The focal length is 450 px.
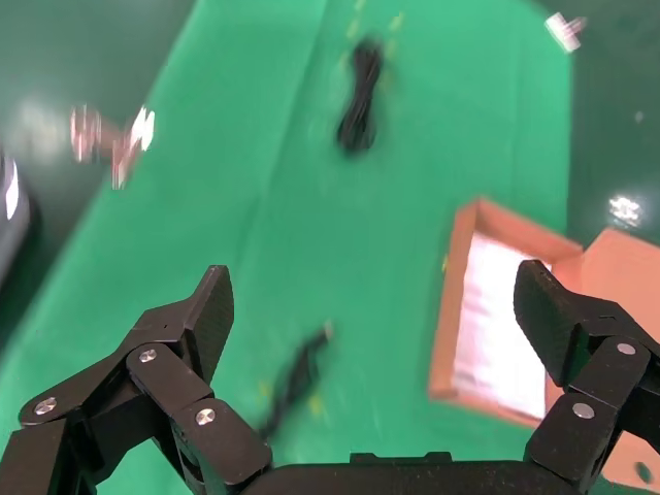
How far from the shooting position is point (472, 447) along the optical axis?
0.51 metres

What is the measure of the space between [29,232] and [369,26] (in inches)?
19.57

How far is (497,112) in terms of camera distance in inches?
26.79

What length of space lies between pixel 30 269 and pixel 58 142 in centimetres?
12.7

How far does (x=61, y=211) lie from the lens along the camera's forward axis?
1.391 feet

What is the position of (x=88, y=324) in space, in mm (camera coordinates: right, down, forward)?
(-215, 69, 405)

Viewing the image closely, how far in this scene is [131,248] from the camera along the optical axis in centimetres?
43.7

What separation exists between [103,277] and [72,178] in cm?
10.2

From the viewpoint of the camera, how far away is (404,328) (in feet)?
1.70

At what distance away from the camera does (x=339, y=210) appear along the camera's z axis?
531 millimetres

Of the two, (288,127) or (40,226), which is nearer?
(40,226)

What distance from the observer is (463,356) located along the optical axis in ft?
1.75

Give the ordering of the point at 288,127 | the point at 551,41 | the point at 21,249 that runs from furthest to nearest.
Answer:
the point at 551,41 → the point at 288,127 → the point at 21,249

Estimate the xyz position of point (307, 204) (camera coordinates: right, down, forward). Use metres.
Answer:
(-0.025, -0.049, 0.518)

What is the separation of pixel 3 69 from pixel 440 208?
1.633ft

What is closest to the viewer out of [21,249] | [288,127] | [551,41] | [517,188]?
[21,249]

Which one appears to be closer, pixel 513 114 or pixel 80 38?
pixel 80 38

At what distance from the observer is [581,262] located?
0.59m

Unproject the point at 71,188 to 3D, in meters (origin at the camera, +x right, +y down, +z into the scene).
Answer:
(-0.245, -0.056, 0.433)

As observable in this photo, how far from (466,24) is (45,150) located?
2.045 ft

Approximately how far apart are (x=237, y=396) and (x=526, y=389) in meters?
0.36

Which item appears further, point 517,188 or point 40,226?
point 517,188

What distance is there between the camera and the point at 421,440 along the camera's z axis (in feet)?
1.59
